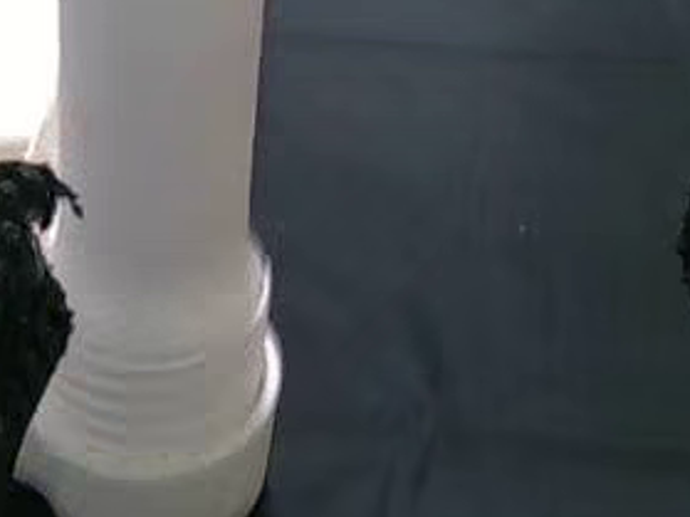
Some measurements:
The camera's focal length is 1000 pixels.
[request] Camera distance of pixel x=223, y=429? No need to be exact. Spell it out.
[reply] eight inches
[request] Need to know the nearer one: pixel x=55, y=312 or pixel x=594, y=478.
[reply] pixel x=55, y=312
[request] Is pixel x=545, y=144 or is pixel x=223, y=166 the farther one from the camera?
[reply] pixel x=545, y=144
[request] Pixel x=21, y=228 — depth? No need to be exact. Spell it out.
[reply] four inches
[request] What's the distance from my viewpoint to pixel x=525, y=513? No need to be exact. Spell it out.
[reply] ten inches
[request] Find the real distance, not the image one, between pixel x=223, y=429 and pixel x=525, y=513. No need to be exact. Spell it out.
[reply] three inches
[request] how far pixel x=594, y=478 from pixel x=223, y=166
No need to be exact. Spell it out.
[reply] five inches
